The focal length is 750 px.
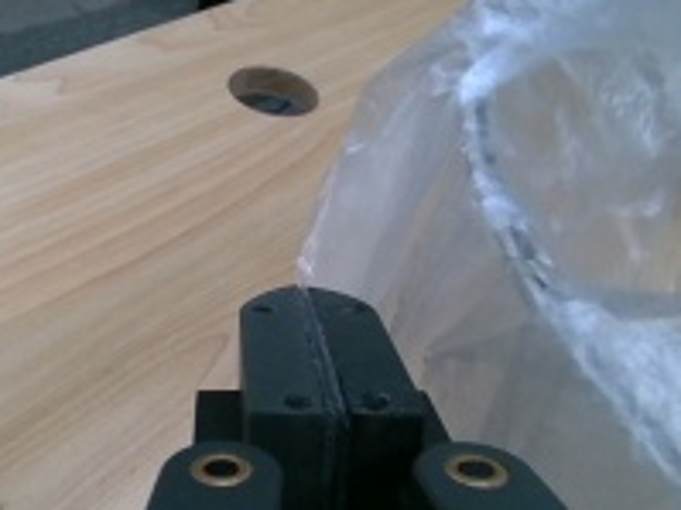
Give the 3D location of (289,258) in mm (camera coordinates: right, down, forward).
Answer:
(-22, 2, 306)

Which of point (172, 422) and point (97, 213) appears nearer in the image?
point (172, 422)

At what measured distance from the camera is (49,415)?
0.725 ft

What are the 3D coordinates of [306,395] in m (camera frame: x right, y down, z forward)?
(-0.004, 0.016, 0.084)

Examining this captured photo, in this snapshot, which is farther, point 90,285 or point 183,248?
point 183,248

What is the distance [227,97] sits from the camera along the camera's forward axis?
0.39 m

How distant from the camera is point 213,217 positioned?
1.025 feet

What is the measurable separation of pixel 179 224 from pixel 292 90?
5.24 inches

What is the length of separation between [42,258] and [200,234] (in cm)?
6.4

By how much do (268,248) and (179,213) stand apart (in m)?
0.04

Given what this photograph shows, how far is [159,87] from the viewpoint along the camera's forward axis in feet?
1.24

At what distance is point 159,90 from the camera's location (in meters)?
0.38

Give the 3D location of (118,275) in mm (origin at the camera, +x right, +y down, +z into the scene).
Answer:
(-84, 8, 273)

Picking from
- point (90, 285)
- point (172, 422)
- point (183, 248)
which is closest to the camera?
point (172, 422)

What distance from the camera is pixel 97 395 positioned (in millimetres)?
231

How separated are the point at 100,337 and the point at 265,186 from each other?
116mm

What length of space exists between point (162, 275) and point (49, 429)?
0.08 metres

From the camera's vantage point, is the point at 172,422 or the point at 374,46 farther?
the point at 374,46

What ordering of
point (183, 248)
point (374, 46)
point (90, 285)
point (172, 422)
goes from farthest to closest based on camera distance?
point (374, 46), point (183, 248), point (90, 285), point (172, 422)

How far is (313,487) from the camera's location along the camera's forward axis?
0.267 ft

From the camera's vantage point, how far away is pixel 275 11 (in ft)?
1.56

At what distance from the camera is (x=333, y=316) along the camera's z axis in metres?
0.12

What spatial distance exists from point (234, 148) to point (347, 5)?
0.640ft
